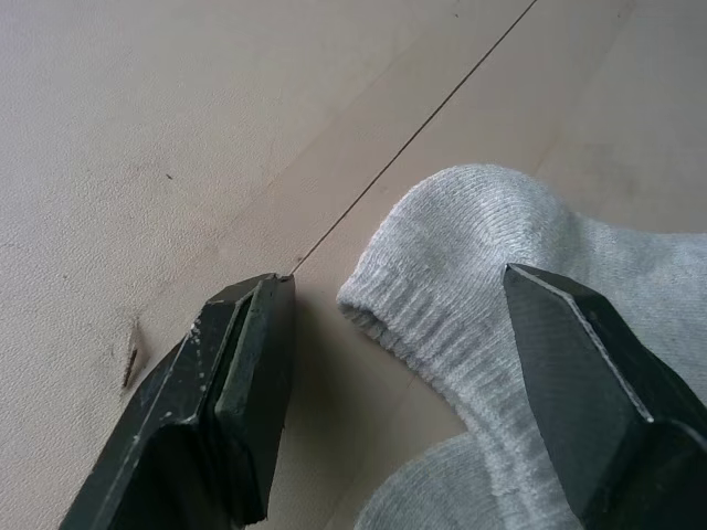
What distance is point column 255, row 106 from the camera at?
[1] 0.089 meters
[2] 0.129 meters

[2] 0.129 meters

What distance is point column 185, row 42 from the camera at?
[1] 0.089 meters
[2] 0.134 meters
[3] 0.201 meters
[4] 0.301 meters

[2] 0.134 meters

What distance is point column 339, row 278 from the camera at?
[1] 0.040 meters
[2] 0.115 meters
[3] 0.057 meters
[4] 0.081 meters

[2] 0.115 meters

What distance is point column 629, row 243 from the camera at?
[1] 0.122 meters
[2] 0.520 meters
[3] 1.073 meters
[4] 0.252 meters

[1] 0.122 meters

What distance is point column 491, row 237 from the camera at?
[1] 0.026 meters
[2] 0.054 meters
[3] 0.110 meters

[3] 0.110 meters

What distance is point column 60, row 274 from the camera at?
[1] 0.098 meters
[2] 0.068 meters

[1] 0.098 meters

